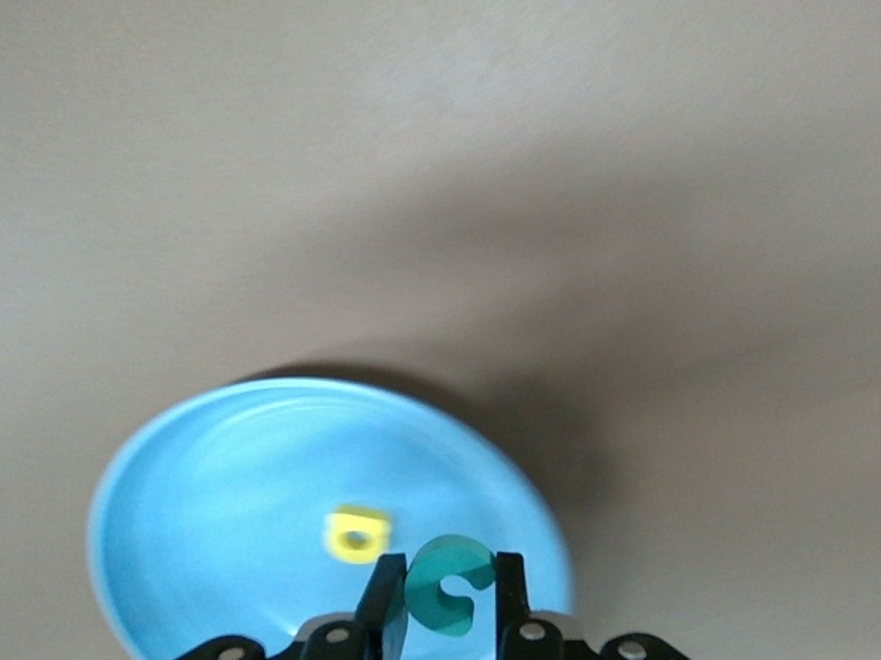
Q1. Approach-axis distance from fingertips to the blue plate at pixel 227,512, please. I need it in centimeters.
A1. about 8.5 cm

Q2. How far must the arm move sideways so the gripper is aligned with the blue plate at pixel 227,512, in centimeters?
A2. 10.1 cm left

